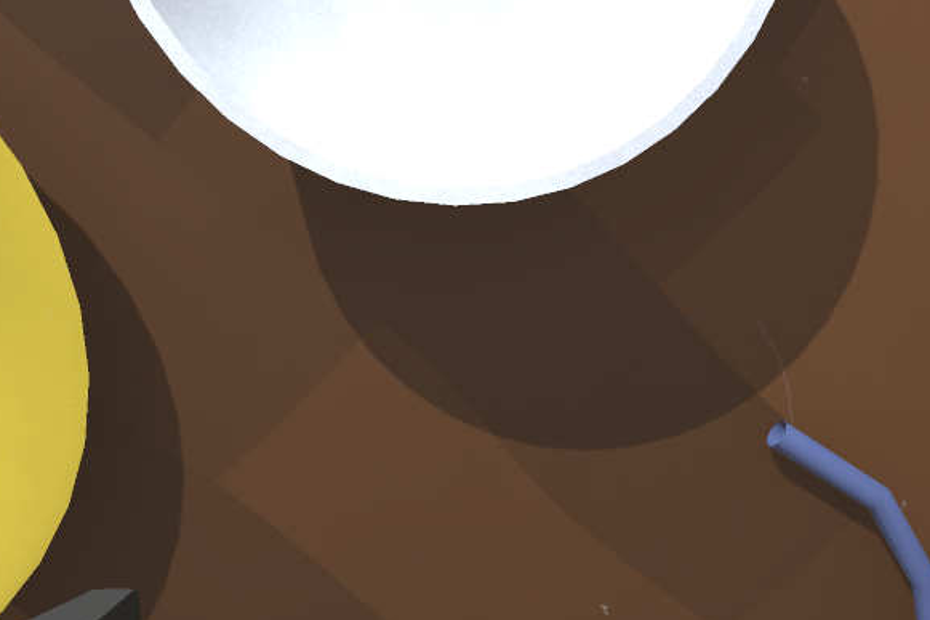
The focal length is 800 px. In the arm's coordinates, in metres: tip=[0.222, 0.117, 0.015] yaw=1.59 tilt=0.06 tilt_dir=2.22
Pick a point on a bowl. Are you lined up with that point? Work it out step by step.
Bowl: pixel (452, 4)
Going straight down, the gripper lands at: (530, 357)
Error right in the picture ≈ -0.018 m
Error up in the picture ≈ 0.074 m
Picture right, in the arm's axes = (cos(yaw), sin(yaw)) = (cos(1.59), sin(1.59)) = (-0.019, 1.000)
Picture up, in the arm's axes = (-sin(yaw), cos(yaw)) = (-1.000, -0.019)
Move = error right * picture right + error up * picture up = -0.018 * (-0.019, 1.000) + 0.074 * (-1.000, -0.019) = (-0.074, -0.019) m
Goal = tip + move = (0.222, 0.117) + (-0.074, -0.019) = (0.148, 0.098) m
Distance to move = sqrt((-0.074)^2 + (-0.019)^2) = 0.076 m
Lined up (within 0.02 m)? 0.076 >= 0.02, so no
